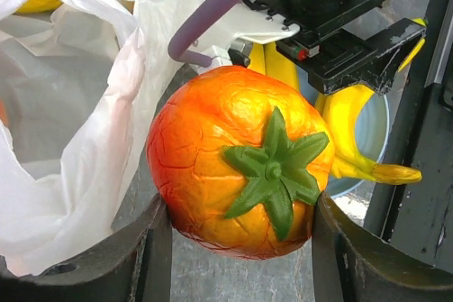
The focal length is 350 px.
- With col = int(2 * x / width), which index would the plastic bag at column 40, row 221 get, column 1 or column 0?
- Column 0
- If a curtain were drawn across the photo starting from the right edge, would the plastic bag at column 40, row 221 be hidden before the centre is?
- No
